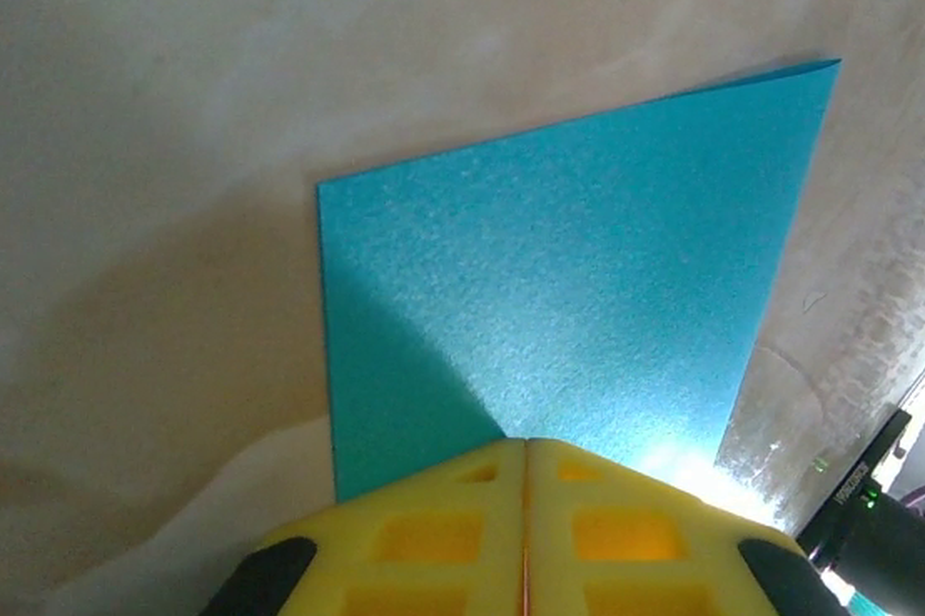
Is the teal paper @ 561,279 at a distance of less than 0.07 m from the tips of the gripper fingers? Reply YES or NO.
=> YES
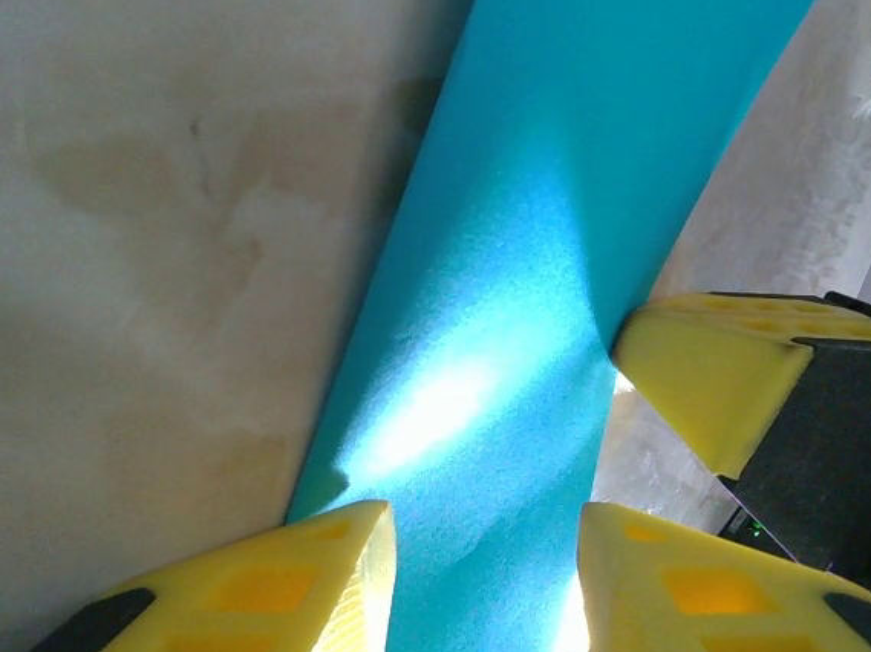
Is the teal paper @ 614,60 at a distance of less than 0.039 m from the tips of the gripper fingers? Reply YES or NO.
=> NO
